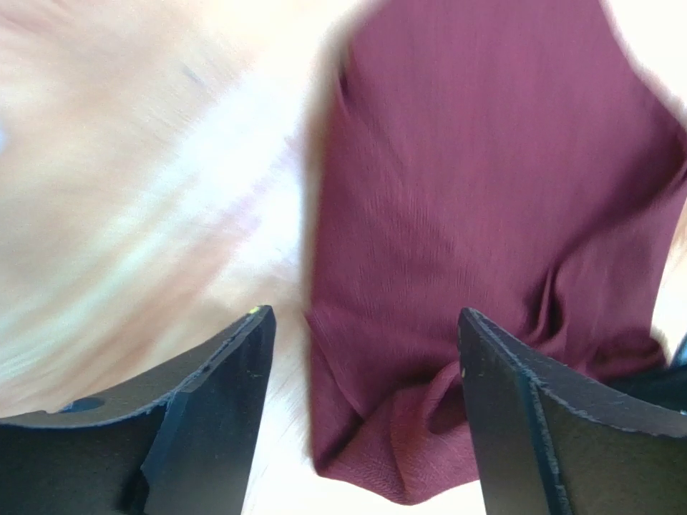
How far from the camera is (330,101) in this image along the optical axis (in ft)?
0.623

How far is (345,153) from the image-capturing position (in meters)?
0.194

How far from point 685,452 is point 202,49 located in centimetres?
17.8

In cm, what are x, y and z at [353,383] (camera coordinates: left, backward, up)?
(-0.4, -20.2, -5.5)

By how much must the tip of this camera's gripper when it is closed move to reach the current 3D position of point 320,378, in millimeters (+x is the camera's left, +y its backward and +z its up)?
(17, -47, -30)

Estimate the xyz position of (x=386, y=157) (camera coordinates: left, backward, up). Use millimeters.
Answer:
(-19, -201, 44)

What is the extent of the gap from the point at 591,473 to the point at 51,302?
0.529 feet

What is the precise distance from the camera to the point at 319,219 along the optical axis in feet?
0.628

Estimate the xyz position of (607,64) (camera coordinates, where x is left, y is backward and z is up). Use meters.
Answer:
(-0.149, -0.254, 0.109)

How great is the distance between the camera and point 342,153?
0.193m

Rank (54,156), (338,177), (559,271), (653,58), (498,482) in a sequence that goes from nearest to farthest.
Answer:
(498,482) → (54,156) → (338,177) → (559,271) → (653,58)

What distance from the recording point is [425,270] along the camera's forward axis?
0.213 metres

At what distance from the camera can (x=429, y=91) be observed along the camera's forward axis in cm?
20.8

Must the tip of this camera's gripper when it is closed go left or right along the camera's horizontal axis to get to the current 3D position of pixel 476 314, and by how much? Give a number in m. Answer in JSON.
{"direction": "right", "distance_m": 0.032}

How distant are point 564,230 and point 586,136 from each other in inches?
2.14

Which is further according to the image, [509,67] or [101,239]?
[509,67]

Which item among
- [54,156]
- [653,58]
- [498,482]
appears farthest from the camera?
[653,58]

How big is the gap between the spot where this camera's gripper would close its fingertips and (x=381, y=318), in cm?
5.8

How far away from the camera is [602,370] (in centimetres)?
25.9

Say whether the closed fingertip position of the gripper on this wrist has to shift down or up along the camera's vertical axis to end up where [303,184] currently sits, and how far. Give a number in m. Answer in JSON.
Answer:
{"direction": "up", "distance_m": 0.050}

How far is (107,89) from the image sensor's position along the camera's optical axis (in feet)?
0.519

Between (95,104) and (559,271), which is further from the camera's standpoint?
(559,271)

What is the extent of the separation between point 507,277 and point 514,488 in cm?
15.6

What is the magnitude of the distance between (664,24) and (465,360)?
0.896 ft

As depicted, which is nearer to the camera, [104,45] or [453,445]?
[104,45]

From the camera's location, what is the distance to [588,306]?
259 millimetres

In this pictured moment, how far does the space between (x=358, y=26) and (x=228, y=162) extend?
79 millimetres
